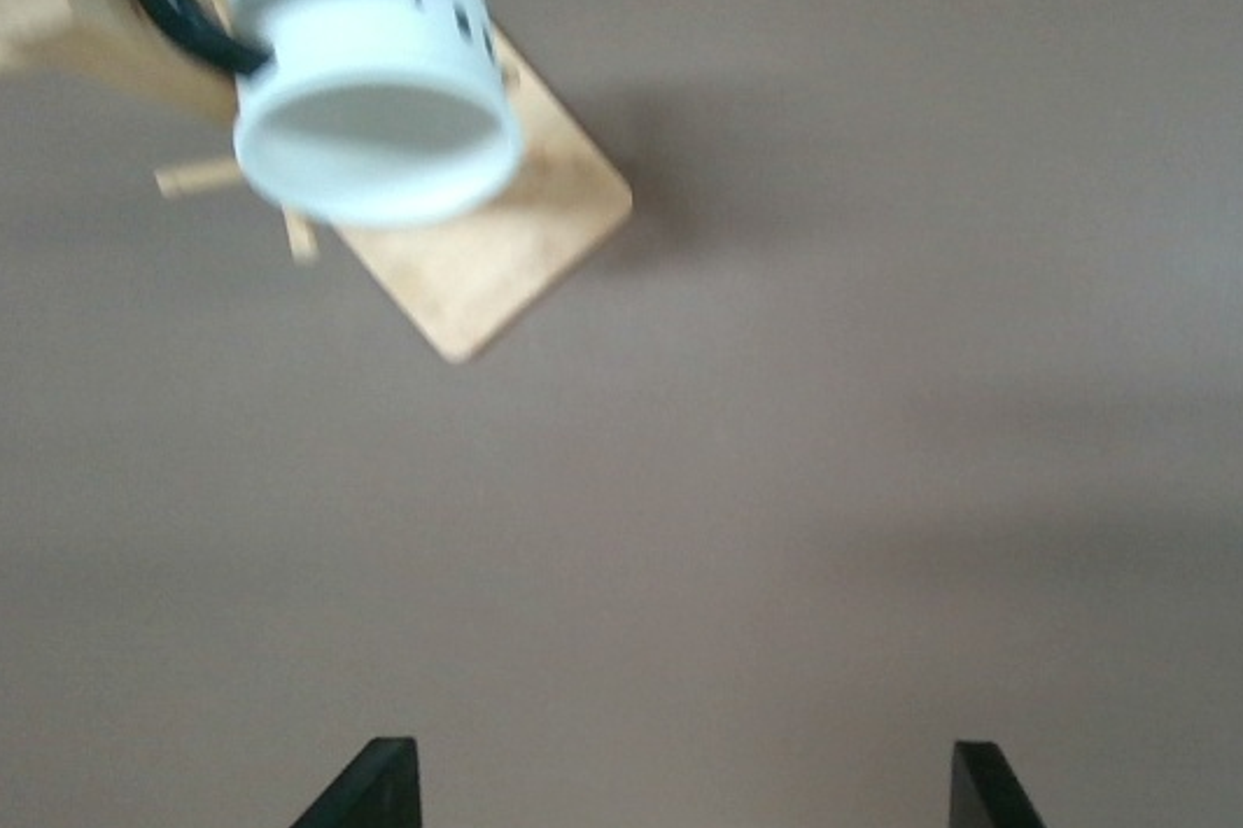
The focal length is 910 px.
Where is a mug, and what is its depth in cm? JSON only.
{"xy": [374, 113], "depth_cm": 33.7}
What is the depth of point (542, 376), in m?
0.589
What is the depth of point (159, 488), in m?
0.615
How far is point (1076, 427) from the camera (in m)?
0.572
